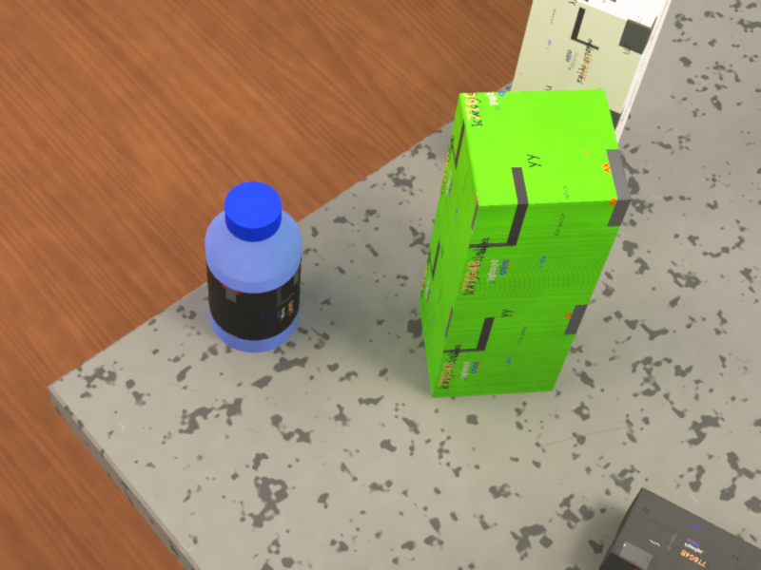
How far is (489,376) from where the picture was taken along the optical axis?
0.75 metres

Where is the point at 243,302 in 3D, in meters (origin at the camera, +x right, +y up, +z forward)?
(-0.076, -0.010, 0.725)

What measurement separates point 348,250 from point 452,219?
0.517ft

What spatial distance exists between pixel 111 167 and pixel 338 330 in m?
0.94

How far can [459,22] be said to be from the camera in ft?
5.98

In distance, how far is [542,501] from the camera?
73.8 cm

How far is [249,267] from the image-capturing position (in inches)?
27.62

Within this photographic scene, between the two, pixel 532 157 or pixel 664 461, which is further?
pixel 664 461

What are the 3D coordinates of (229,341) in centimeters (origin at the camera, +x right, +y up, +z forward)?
(-8.8, -3.3, 76.9)

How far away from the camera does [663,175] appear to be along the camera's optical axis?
2.840 feet

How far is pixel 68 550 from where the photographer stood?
1.39 metres

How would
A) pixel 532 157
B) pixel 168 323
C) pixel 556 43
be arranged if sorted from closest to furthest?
pixel 532 157 → pixel 556 43 → pixel 168 323

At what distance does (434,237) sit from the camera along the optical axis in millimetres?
730

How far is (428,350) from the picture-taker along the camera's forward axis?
77.0 centimetres

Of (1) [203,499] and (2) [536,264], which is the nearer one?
(2) [536,264]

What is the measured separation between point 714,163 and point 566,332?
8.96 inches

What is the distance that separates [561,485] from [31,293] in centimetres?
95.9
